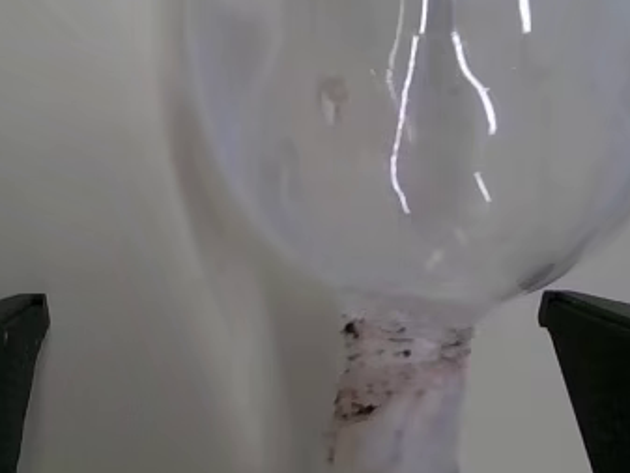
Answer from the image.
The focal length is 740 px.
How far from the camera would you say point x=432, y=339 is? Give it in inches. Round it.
Depth: 4 inches.
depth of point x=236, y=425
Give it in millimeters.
Close to 132 millimeters.
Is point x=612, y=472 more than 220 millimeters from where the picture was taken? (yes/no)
No.
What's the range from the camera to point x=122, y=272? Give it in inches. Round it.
5 inches or so.
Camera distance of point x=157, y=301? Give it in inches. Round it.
Approximately 5 inches.
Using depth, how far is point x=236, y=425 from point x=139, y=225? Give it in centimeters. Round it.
approx 4 centimeters
